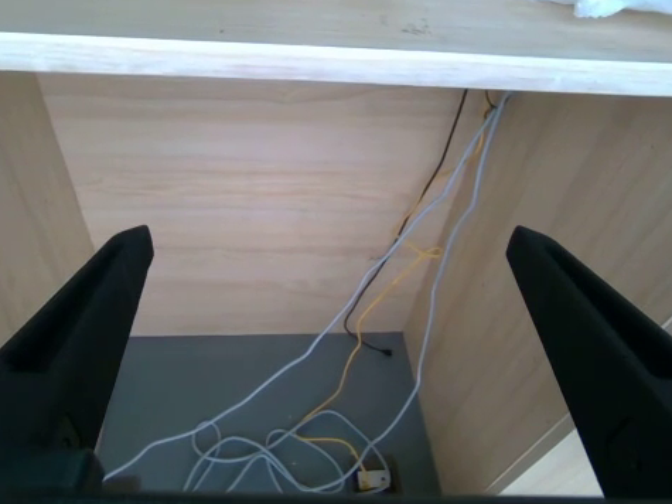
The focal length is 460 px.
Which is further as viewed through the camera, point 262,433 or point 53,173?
point 262,433

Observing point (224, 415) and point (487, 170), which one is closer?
point (487, 170)

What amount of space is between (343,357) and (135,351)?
1.684 ft

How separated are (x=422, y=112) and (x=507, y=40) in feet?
1.787

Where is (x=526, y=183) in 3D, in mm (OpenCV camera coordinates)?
(283, -101, 722)

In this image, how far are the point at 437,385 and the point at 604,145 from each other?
2.044ft

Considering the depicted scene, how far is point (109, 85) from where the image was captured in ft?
2.268

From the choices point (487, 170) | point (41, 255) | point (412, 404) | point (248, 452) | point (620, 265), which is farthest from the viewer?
point (412, 404)

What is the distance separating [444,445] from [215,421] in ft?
1.646

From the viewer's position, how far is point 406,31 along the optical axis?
262mm

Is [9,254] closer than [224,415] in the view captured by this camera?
Yes

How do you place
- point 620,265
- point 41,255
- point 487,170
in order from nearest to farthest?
point 620,265 < point 41,255 < point 487,170

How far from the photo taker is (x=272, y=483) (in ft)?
3.189

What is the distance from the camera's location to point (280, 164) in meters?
0.837

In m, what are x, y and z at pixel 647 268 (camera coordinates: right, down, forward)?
(0.332, 0.018, 0.526)

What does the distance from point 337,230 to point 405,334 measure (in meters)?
0.403

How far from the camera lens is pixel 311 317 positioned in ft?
3.817

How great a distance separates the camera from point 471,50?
26.1 cm

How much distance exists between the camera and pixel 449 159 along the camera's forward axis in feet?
2.814

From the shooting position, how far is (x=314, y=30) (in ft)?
0.837

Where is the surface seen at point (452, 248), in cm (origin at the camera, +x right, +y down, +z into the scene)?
(22.9, -0.5, 95.4)

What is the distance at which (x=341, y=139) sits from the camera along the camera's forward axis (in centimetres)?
81.6

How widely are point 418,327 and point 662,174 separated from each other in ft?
2.287
